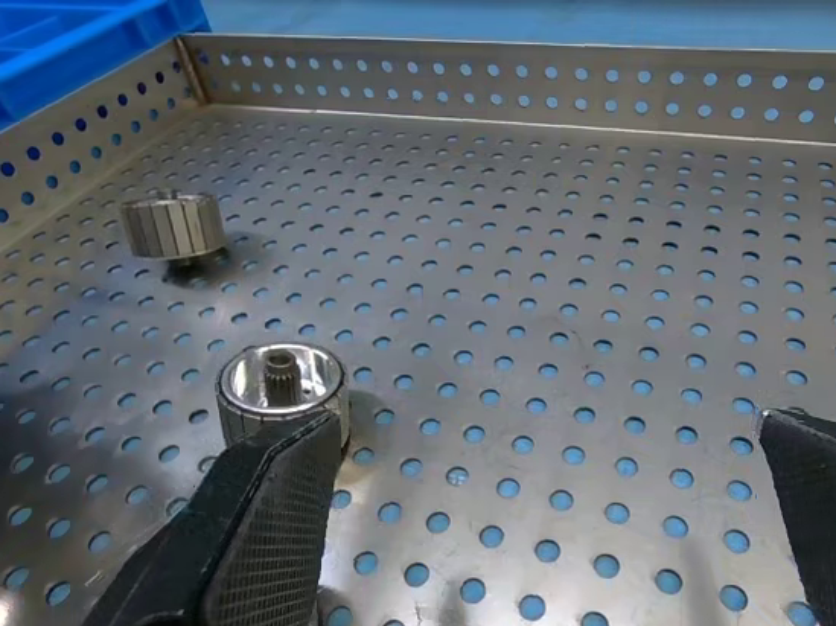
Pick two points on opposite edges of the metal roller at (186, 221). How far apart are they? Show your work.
Actual span ≈ 3.6 cm
Opposite edges: (129, 239), (220, 212)
Span in the image = √((220 − 129)² + (239 − 212)²) = 95 px
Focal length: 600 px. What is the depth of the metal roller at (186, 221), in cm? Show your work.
Depth = focal length × actual span / span in the image = 600 × 3.6 / 95 = 22.7 cm
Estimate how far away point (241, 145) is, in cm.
32.0
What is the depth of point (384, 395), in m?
0.191
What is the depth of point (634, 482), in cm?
16.2
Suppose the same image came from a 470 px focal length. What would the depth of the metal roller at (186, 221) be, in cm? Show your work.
Depth = focal length × actual span / span in the image = 470 × 3.6 / 95 = 17.8 cm
